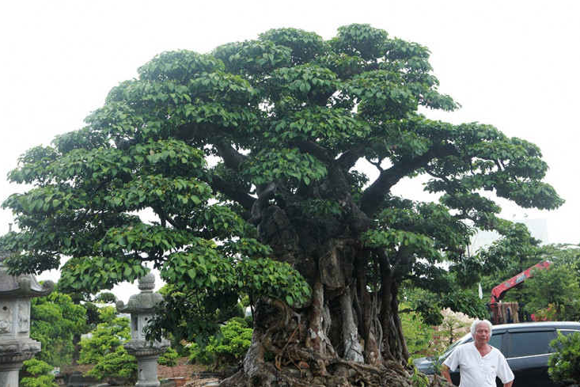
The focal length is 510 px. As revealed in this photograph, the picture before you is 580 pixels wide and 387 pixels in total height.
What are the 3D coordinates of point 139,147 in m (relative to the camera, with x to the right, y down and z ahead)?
(-2.09, -0.64, 7.15)

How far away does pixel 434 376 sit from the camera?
28.0 ft

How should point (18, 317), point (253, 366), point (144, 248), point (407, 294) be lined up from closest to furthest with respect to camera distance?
point (144, 248) < point (253, 366) < point (18, 317) < point (407, 294)

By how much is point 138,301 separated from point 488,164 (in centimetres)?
831

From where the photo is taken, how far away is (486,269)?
9.78 meters

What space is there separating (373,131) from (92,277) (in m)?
5.15

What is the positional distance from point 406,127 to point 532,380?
4.58 m

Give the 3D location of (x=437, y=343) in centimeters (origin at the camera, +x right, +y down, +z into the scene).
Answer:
(417, 424, 1452)

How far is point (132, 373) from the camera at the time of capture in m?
14.1

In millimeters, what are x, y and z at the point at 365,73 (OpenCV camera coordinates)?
(1309, -2072, 8865)

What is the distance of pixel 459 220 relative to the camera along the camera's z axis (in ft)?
32.1

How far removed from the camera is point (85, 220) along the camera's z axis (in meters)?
7.72

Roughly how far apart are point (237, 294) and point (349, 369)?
234 cm

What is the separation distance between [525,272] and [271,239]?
59.3 feet

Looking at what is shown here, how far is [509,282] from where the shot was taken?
929 inches

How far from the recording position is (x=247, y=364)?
8981mm

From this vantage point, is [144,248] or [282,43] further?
[282,43]

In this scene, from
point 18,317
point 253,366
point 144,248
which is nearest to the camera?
point 144,248

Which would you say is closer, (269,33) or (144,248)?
(144,248)

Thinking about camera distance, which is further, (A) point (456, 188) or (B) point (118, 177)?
(A) point (456, 188)

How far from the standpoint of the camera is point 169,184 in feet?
22.6

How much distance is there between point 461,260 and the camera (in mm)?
10098

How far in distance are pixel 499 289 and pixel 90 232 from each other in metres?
20.6
